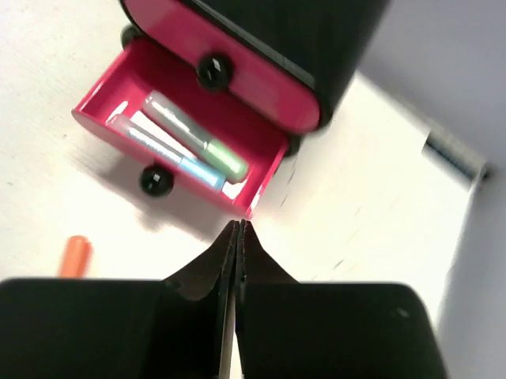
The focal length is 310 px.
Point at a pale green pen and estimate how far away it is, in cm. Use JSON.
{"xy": [166, 114], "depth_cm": 29.0}
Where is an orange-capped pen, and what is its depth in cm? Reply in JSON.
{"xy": [77, 249], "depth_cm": 29.3}
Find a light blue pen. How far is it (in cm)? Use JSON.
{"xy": [192, 166], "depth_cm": 28.3}
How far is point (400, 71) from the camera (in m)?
0.500
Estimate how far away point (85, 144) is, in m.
0.342
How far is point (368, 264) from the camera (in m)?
0.407
